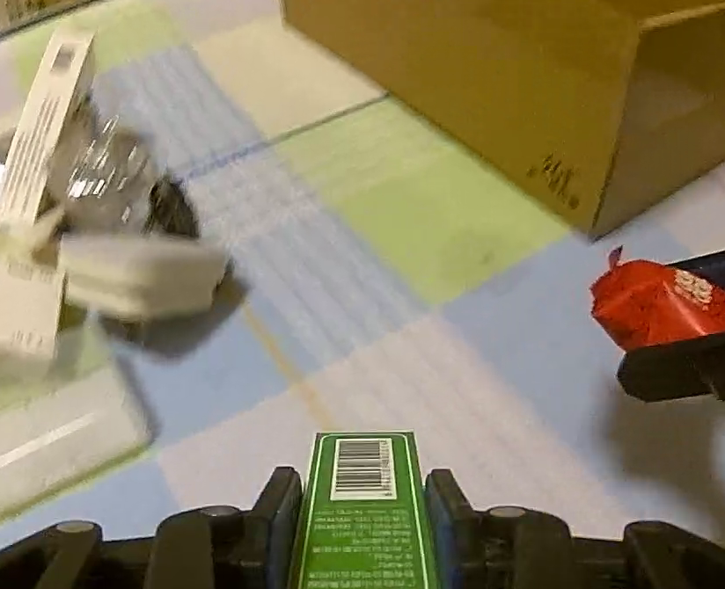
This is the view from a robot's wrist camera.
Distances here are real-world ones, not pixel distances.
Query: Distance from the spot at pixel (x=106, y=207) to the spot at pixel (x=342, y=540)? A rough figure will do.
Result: 250 millimetres.
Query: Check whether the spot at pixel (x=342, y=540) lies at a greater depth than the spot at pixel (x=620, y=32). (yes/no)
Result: No.
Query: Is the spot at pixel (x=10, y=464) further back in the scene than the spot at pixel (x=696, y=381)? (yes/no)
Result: Yes.
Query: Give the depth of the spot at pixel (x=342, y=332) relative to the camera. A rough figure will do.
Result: 307 millimetres.
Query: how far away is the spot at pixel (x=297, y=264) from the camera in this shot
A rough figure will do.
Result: 339 millimetres.
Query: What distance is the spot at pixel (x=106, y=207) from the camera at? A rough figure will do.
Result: 312 millimetres.
